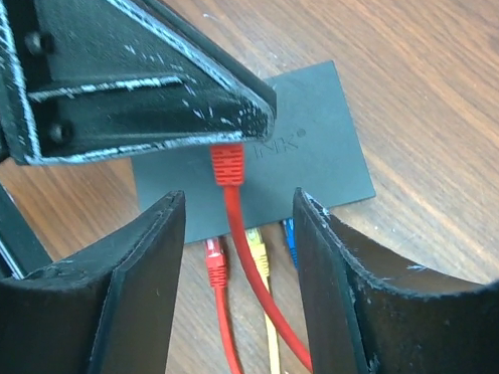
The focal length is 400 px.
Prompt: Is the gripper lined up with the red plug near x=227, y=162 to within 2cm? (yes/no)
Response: Yes.

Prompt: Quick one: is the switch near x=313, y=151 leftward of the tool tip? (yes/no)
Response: No.

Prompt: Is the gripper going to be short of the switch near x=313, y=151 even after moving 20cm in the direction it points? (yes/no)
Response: No.

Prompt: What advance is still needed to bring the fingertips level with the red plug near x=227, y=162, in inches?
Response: 0.5in.

